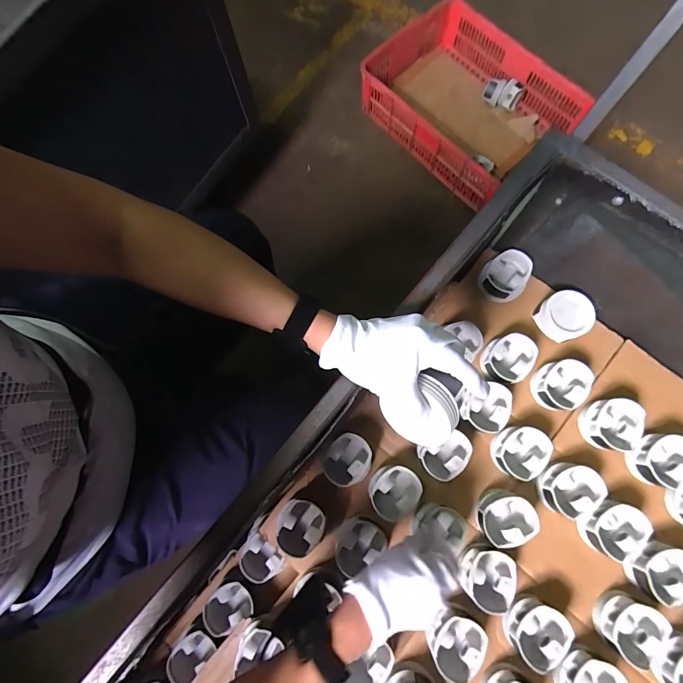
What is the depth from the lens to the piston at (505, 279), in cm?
63.9
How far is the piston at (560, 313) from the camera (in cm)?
60.8
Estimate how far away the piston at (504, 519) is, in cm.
55.8
